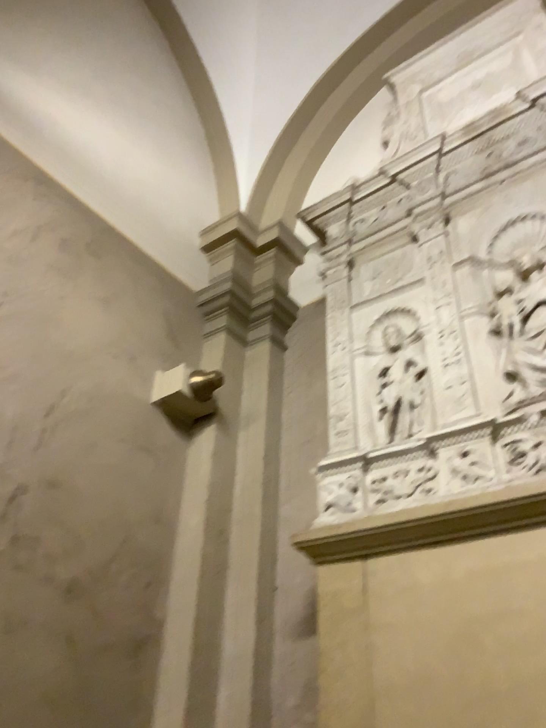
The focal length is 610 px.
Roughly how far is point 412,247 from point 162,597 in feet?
7.00

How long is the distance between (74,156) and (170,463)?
171 centimetres

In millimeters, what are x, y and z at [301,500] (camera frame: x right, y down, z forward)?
(138, 698, 3084)

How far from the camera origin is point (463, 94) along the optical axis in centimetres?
356

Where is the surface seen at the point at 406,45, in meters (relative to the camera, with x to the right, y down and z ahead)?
(0.94, -2.25, 4.35)

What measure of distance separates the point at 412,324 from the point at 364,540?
1.10 meters

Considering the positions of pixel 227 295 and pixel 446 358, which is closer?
pixel 446 358

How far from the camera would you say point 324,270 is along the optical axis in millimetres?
3578

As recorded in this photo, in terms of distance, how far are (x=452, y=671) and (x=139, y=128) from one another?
342 cm

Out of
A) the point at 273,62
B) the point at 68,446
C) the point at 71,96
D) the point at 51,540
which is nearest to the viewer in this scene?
the point at 51,540

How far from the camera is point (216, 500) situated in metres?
3.02

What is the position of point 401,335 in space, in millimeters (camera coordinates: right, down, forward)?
(618, -130, 2980)

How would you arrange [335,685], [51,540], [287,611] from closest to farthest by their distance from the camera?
[335,685] → [51,540] → [287,611]

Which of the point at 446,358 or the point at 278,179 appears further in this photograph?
the point at 278,179

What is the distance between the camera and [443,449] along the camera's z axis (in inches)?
97.0

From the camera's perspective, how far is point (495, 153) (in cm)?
320

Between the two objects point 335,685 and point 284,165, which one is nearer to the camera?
point 335,685

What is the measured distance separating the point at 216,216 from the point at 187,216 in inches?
11.6

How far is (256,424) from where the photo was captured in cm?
334

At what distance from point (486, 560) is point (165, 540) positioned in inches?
58.4

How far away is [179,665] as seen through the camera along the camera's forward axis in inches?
102

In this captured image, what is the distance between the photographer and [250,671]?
103 inches

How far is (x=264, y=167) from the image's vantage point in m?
4.34
